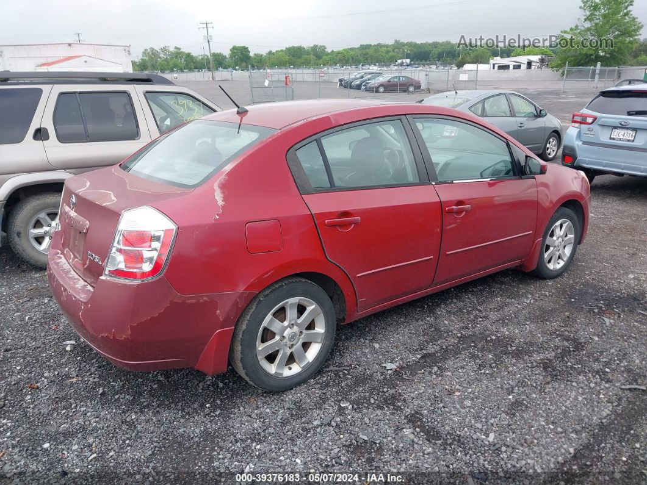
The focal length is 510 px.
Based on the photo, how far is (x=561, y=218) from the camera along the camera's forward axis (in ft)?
15.3

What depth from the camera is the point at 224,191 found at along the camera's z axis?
2.76 meters

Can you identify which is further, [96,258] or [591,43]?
[591,43]

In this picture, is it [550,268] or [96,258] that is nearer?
[96,258]

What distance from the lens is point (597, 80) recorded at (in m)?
39.3

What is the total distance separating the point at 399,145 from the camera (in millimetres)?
3568

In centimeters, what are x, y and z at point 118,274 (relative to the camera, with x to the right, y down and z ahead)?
(-105, 16, 261)

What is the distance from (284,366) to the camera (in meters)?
3.10

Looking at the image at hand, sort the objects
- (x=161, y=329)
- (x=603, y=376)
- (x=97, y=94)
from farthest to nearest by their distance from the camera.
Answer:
(x=97, y=94)
(x=603, y=376)
(x=161, y=329)

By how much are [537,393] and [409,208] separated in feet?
4.56

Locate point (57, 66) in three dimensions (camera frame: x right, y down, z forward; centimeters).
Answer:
(-2132, -1415, 4088)

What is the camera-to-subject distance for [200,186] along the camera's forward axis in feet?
9.19

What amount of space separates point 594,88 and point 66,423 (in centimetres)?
4447

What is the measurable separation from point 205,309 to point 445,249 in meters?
1.87

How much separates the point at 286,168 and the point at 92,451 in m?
1.84

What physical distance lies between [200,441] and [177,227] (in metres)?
1.15

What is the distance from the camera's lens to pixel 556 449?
8.63 feet

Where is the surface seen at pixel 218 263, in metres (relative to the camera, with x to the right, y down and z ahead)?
(-0.54, 0.11, 2.65)

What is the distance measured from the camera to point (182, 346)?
272 cm

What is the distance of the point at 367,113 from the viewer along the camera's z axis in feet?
11.3

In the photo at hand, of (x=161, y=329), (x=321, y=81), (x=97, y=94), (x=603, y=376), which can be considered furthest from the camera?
(x=321, y=81)

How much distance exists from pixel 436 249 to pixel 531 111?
784cm

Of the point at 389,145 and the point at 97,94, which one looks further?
the point at 97,94
